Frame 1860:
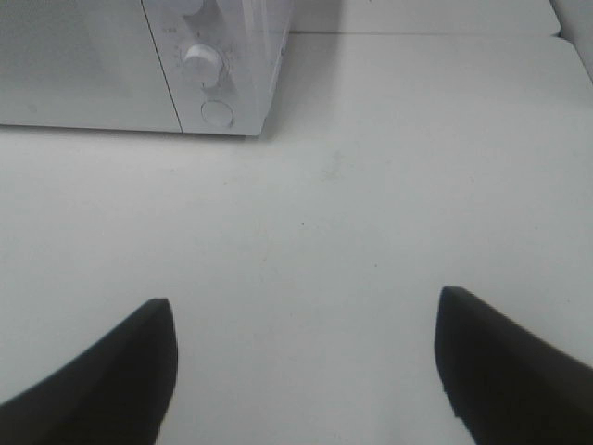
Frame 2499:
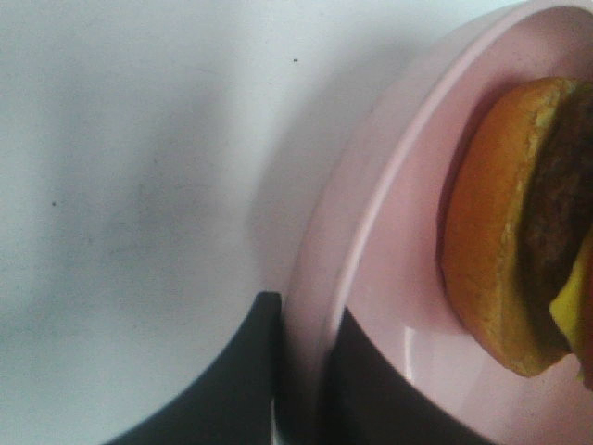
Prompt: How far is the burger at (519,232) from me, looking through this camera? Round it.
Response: 14 cm

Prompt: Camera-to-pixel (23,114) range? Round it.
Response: 12 cm

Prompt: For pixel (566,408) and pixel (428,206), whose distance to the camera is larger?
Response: pixel (566,408)

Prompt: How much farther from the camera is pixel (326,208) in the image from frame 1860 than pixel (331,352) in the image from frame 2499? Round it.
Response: 39 cm

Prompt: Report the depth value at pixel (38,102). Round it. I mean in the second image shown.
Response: 12 cm

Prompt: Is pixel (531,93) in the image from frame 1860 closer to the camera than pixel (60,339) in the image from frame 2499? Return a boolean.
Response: false

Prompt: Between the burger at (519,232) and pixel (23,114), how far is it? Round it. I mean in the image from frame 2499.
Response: 14 cm

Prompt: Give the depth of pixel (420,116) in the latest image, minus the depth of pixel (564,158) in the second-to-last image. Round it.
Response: -44 cm

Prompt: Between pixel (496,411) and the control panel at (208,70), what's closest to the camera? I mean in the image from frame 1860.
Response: pixel (496,411)

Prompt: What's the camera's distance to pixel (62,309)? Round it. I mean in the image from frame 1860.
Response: 40 cm

